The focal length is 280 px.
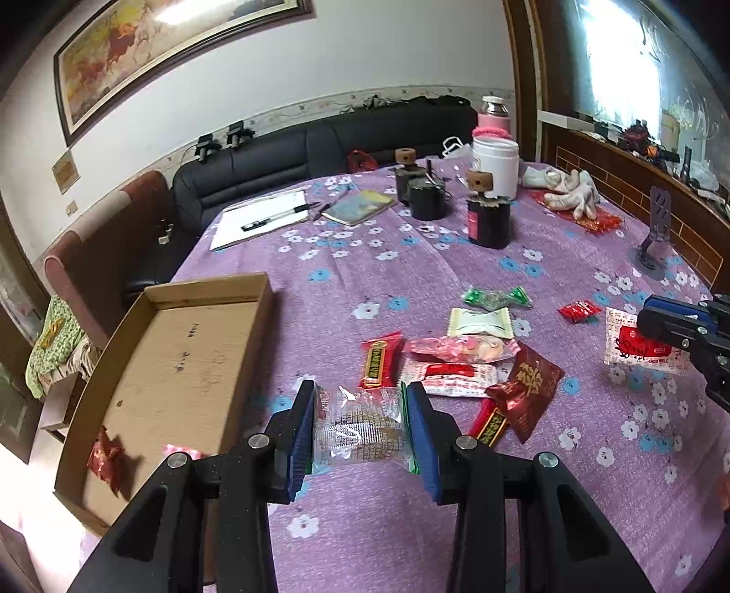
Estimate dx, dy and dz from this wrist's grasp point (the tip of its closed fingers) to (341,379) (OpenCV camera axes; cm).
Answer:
(-1.6, 1.9, 9.7)

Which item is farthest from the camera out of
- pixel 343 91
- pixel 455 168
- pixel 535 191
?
pixel 343 91

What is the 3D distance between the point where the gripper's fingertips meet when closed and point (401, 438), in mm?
35

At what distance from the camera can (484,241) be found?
1.041ft

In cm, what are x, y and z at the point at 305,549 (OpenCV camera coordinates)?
(-3.6, 15.2, 13.1)

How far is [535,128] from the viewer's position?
1.124 m

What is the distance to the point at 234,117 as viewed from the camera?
1.194 m

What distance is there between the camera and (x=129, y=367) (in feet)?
0.827

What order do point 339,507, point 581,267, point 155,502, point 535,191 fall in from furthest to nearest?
point 535,191 → point 581,267 → point 339,507 → point 155,502

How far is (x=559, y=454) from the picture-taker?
5.73 inches

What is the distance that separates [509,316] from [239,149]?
1.508m

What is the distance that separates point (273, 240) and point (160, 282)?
92.0cm

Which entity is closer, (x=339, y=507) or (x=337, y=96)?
(x=339, y=507)

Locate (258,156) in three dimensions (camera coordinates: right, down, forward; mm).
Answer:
(-517, -799, 1186)

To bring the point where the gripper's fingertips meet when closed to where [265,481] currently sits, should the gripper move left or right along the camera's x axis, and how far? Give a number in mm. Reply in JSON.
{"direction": "left", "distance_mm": 27}

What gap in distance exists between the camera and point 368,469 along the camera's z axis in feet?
0.559

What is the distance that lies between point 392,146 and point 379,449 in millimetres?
1478

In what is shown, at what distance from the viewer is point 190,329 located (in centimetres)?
29.0

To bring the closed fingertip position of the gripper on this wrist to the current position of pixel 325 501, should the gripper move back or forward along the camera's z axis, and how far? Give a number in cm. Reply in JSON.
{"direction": "forward", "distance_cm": 2.6}

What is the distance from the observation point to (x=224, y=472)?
0.061 metres

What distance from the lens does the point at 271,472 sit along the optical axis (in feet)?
0.227

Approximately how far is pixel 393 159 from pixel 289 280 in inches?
47.86

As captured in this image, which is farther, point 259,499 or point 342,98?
point 342,98

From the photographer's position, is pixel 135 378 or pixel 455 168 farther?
pixel 455 168

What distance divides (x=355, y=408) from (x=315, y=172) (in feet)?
4.505

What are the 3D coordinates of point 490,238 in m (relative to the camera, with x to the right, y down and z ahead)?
(0.161, -0.094, 0.312)

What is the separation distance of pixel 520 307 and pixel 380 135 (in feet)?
4.352
